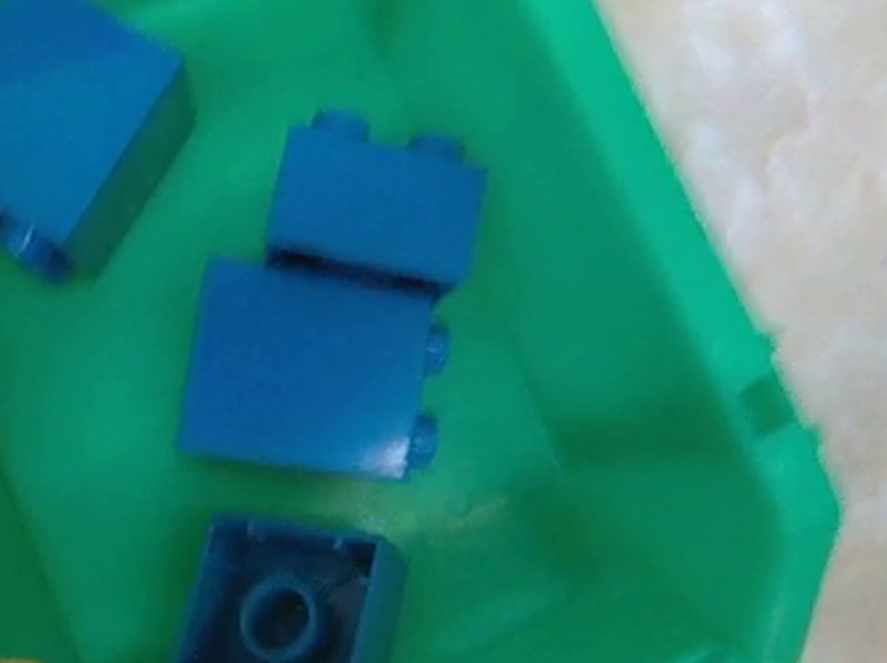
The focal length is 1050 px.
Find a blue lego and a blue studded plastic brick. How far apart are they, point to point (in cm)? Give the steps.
Blue lego: at (62, 115), depth: about 17.3 cm
Blue studded plastic brick: at (310, 363), depth: about 16.7 cm
Gap in the image plane: about 5.8 cm
Depth gap = 17.3 - 16.7 = 0.6 cm
Total distance = sqrt(gap in the image plane^2 + depth gap^2) = sqrt(5.8^2 + 0.6^2) = 5.8 cm
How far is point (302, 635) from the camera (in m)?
0.175
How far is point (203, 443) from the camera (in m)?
0.165
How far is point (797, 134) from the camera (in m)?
0.226
